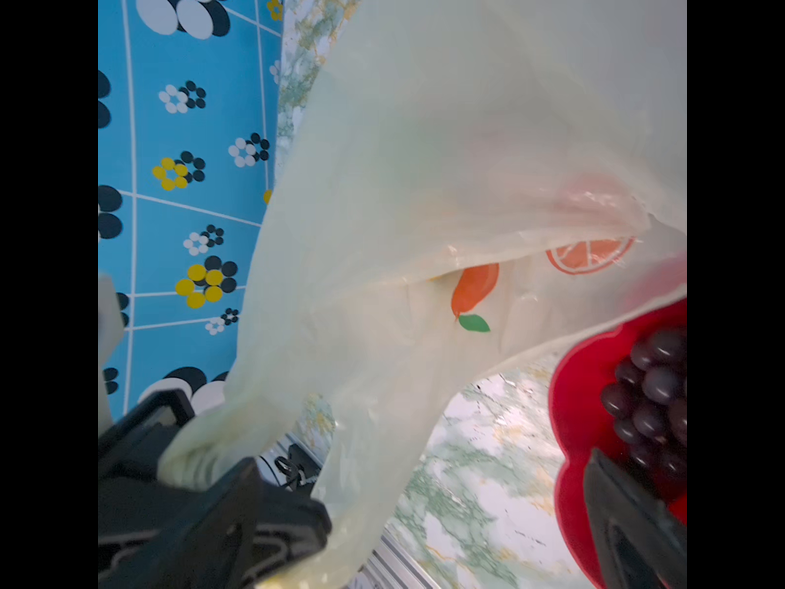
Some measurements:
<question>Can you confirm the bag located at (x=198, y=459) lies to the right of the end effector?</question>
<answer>No.</answer>
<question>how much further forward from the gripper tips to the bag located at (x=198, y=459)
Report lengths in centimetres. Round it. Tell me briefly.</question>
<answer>Approximately 2 centimeters.</answer>
